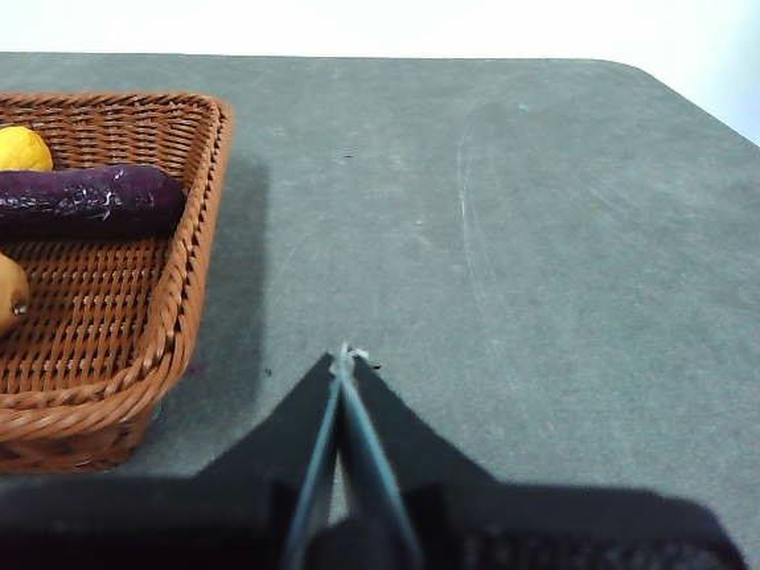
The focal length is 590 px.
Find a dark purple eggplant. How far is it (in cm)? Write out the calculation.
Position in the image: (118, 200)
Edge pixels: (49, 172), (49, 238)
Apparent size = 238 - 172 = 66 px
Real size: about 3.5 cm
Depth = focal length * real size / apparent size = 590 * 3.5 / 66 = 31.3 cm
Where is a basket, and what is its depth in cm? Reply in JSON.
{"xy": [60, 398], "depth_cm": 19.6}
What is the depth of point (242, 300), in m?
0.329
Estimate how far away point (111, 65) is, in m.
0.653
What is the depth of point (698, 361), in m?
0.304
